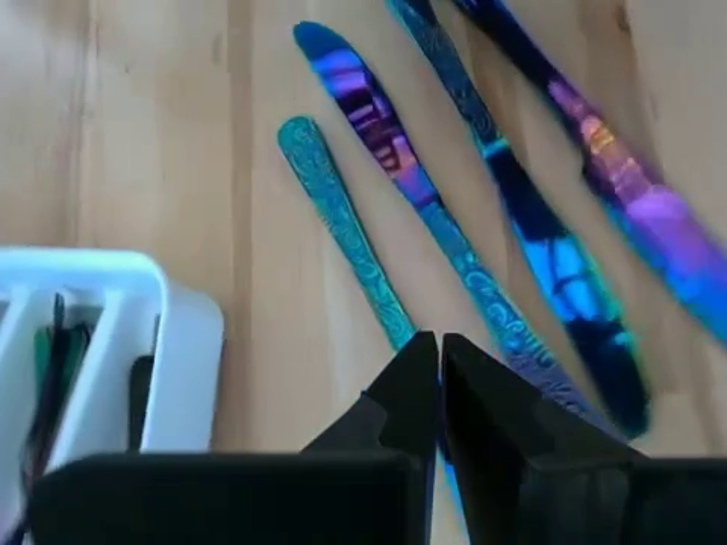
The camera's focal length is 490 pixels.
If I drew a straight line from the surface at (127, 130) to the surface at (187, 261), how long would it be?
Around 9 cm

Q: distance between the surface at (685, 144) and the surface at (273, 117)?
Around 17 cm

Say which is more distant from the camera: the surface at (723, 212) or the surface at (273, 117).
The surface at (273, 117)

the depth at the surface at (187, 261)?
Around 23 cm

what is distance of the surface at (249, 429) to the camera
Around 21 cm

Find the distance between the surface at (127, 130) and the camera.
Around 26 cm

